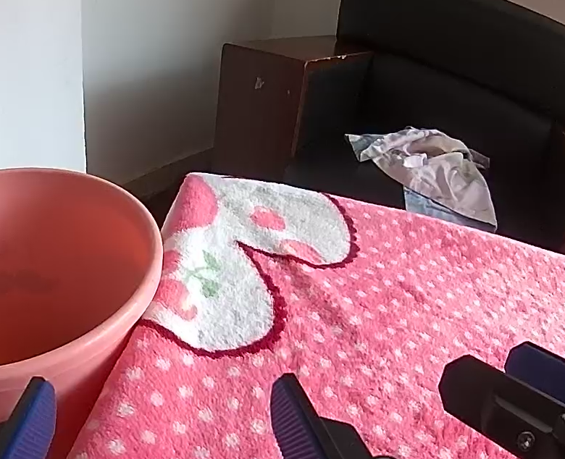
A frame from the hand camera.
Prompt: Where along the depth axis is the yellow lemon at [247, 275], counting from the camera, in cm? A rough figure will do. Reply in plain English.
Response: This photo doesn't show any yellow lemon.

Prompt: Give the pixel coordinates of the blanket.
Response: [350, 360]

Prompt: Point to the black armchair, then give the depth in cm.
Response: [459, 85], 112cm

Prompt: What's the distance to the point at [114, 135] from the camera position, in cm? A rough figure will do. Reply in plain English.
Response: Its depth is about 114cm.

